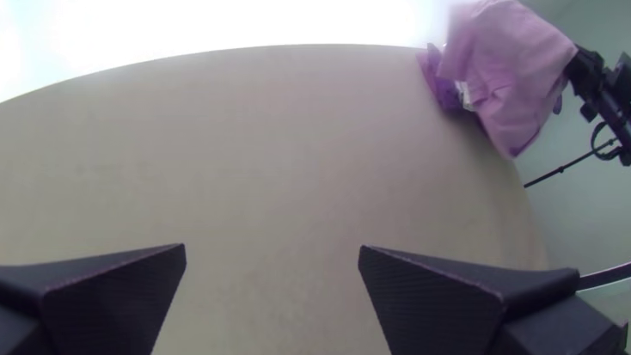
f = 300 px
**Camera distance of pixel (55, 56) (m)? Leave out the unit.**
0.332

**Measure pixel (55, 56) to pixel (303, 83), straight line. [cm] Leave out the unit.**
44.3

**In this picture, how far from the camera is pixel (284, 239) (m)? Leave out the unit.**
0.334

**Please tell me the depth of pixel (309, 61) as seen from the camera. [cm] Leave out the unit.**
46.7

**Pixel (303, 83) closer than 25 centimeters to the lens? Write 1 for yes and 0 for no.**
0

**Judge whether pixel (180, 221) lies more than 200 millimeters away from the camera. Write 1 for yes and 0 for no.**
1

